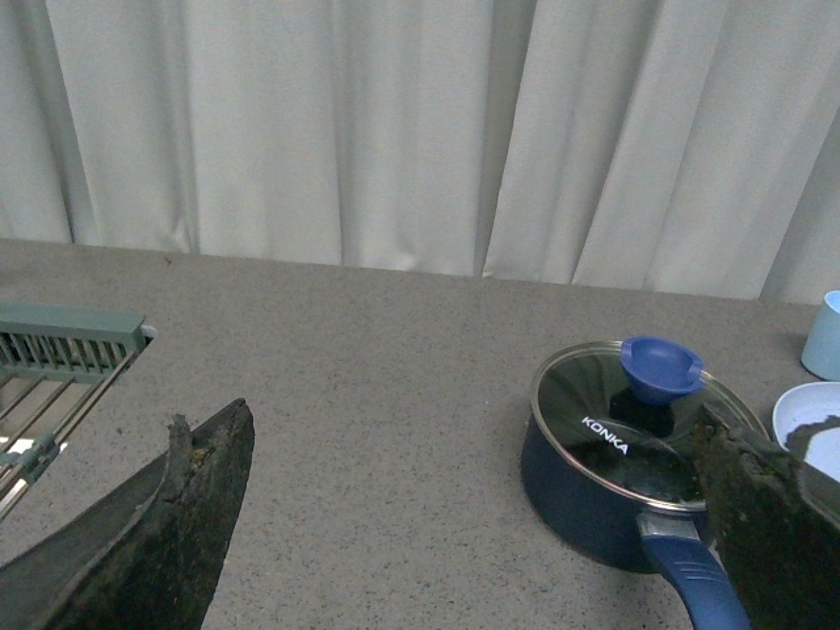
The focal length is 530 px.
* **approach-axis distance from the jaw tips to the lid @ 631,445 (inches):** 7.3
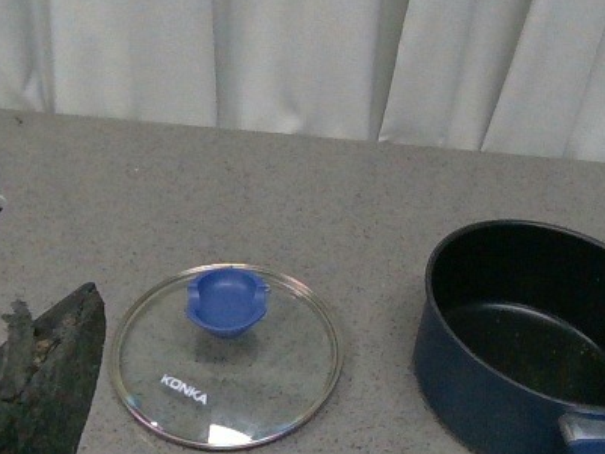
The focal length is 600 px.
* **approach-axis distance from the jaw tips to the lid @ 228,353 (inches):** 9.8
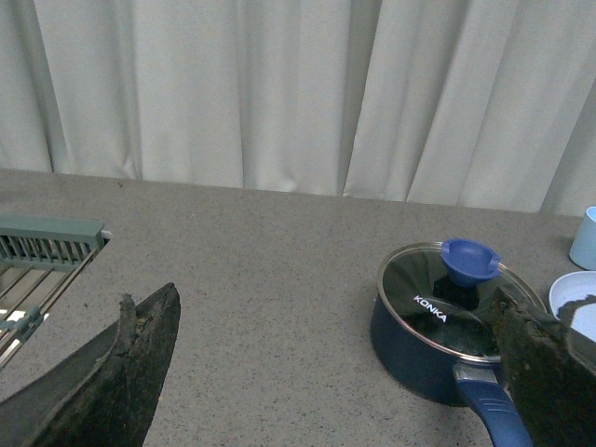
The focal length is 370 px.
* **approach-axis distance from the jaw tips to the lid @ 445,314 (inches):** 7.4
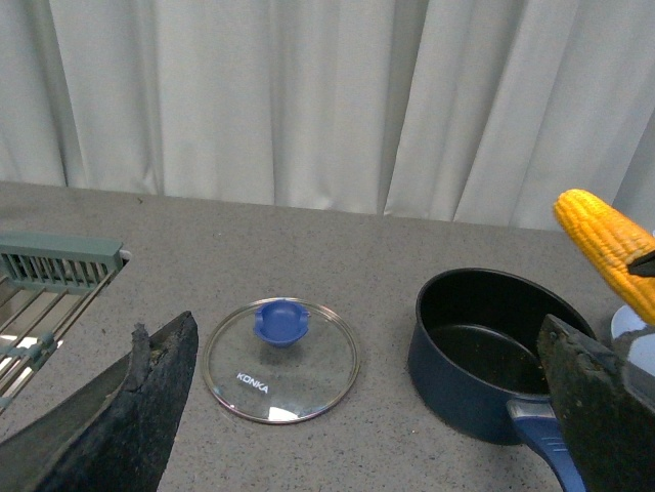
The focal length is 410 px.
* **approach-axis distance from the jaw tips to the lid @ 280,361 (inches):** 9.7
